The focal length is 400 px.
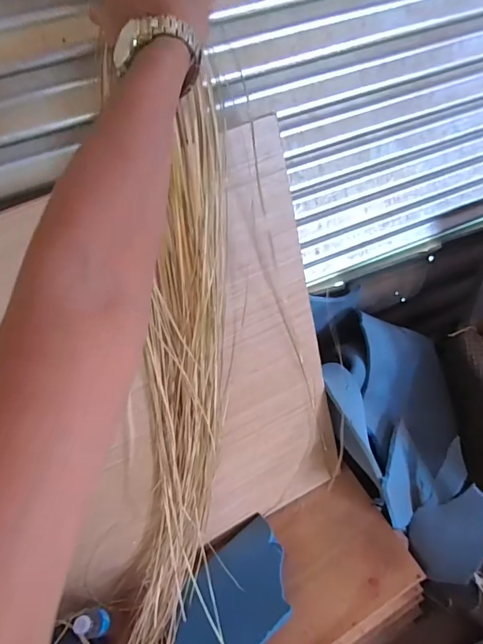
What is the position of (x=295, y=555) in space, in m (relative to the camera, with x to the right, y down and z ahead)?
(0.139, 0.598, 1.000)

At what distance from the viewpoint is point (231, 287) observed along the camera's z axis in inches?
26.68

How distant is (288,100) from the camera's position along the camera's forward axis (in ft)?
2.07

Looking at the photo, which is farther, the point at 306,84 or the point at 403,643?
the point at 403,643

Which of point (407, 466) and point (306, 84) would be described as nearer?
point (306, 84)

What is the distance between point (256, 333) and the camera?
740 mm

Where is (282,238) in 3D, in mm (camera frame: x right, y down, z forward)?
(67, -135, 651)

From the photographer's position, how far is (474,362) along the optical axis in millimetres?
1051

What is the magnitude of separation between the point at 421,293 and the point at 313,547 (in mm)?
788

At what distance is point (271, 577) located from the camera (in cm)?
93.9

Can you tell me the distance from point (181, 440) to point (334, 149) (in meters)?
0.62

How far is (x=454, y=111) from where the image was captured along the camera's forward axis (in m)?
0.78

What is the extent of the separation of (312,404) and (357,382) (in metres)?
0.15

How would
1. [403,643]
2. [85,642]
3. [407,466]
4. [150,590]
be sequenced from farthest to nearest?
[403,643] > [407,466] > [150,590] > [85,642]

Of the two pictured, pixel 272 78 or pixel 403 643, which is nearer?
pixel 272 78

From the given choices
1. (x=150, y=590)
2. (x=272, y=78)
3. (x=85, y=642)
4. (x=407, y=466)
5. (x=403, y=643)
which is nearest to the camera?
(x=272, y=78)

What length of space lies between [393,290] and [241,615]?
924 millimetres

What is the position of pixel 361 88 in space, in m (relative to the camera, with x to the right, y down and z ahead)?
(0.199, -0.384, 0.667)

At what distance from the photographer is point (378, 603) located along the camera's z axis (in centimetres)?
93.4

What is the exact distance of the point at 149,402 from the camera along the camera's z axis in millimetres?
721

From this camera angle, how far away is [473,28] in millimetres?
670

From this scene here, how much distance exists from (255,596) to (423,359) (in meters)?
0.79

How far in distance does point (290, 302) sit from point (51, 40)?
0.49m
